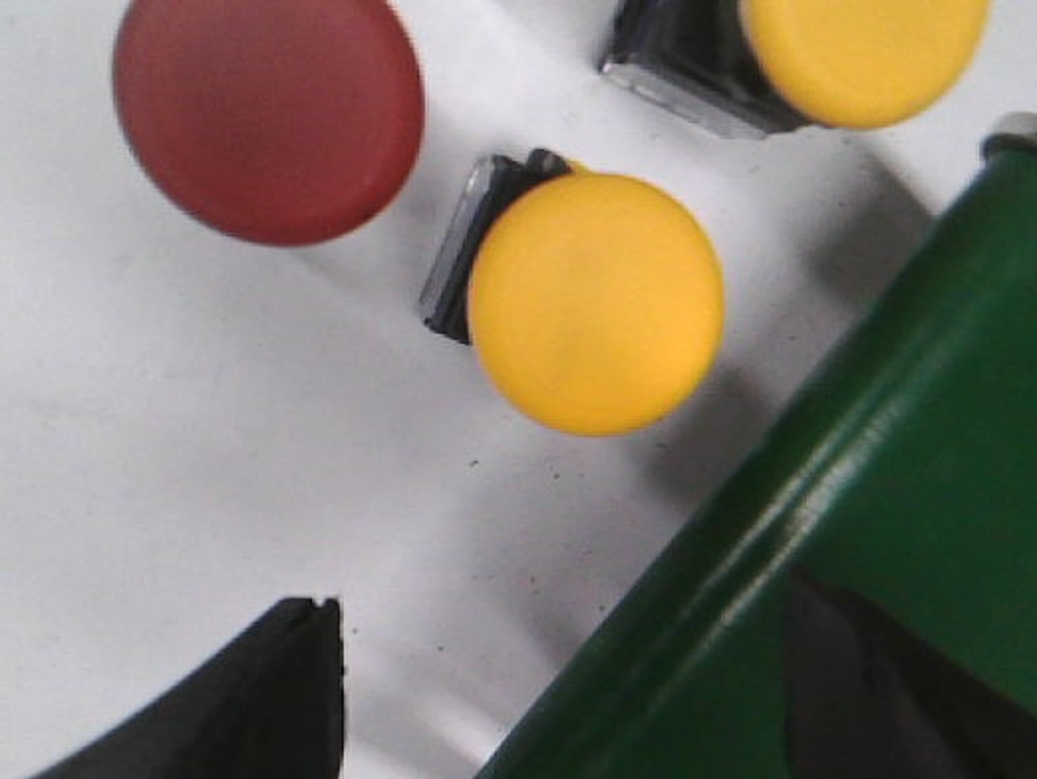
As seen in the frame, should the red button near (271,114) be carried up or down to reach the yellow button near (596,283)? Down.
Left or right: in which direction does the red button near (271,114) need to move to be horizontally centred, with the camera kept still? Right.
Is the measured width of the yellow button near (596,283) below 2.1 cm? No.
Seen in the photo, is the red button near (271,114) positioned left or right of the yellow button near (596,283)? Left.
